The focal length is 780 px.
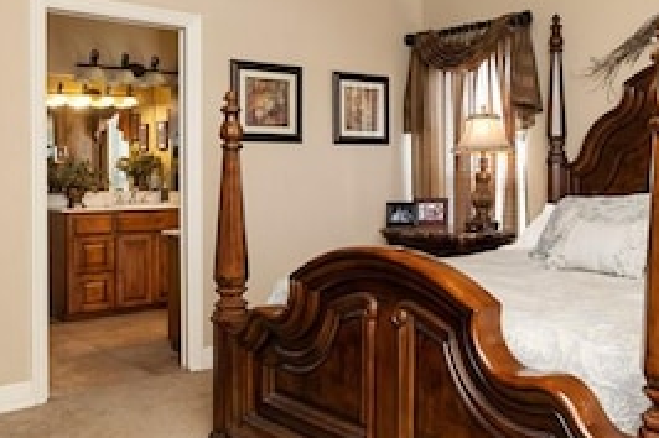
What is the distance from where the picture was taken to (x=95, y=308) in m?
6.99

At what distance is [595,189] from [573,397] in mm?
2652

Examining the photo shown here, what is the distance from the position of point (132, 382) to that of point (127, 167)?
11.4ft

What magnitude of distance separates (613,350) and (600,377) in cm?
8

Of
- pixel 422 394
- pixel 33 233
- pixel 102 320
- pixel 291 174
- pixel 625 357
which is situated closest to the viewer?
pixel 625 357

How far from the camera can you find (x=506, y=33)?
190 inches

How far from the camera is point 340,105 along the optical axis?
5354 millimetres

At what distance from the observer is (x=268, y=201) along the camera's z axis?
5.09 meters

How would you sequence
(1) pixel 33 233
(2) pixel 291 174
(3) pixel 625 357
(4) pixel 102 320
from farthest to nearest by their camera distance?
(4) pixel 102 320, (2) pixel 291 174, (1) pixel 33 233, (3) pixel 625 357

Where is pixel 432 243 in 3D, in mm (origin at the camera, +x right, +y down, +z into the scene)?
(633, 148, 4667)

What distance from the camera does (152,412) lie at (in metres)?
4.13

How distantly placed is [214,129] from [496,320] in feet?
10.1

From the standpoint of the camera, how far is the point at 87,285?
273 inches

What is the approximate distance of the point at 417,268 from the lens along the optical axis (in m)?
2.30

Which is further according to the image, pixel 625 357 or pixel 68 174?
pixel 68 174

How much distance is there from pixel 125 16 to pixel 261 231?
147 cm

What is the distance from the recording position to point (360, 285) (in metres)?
2.57

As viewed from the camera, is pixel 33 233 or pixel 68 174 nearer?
pixel 33 233

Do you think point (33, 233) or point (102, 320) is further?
point (102, 320)

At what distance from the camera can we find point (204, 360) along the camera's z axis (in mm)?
4971

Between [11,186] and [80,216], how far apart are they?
2.59 m

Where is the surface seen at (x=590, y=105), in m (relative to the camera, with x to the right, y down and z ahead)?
(1.56, -0.68, 4.42)

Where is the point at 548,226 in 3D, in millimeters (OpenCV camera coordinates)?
(1073, 38, 3675)
